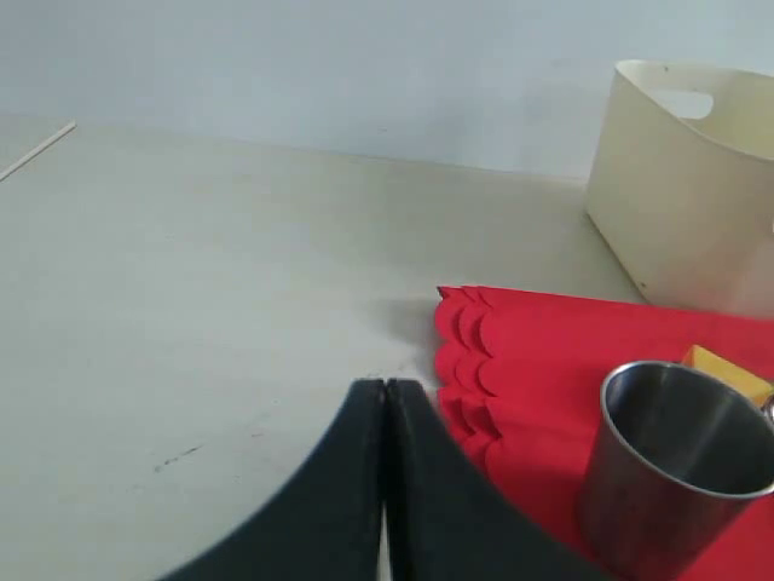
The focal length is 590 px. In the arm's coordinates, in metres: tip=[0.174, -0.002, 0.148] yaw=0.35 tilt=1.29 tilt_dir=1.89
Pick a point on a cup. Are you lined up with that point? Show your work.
Cup: pixel (676, 461)
Going straight down, the gripper lands: below the image
Error right in the image ≈ 0.140 m
Error up in the image ≈ 0.086 m
Image right, in the arm's axes = (cos(yaw), sin(yaw)) = (cos(0.35), sin(0.35)) = (0.939, 0.343)
Image up, in the arm's axes = (-sin(yaw), cos(yaw)) = (-0.343, 0.939)
Move = error right × image right + error up × image up = 0.140 × (0.939, 0.343) + 0.086 × (-0.343, 0.939) = (0.102, 0.129) m
New position = tip + move = (0.174, -0.002) + (0.102, 0.129) = (0.276, 0.127) m
Length of the move = √(0.102² + 0.129²) = 0.164 m
Lined up (within 0.02 m)? 0.164 ≥ 0.02, so no
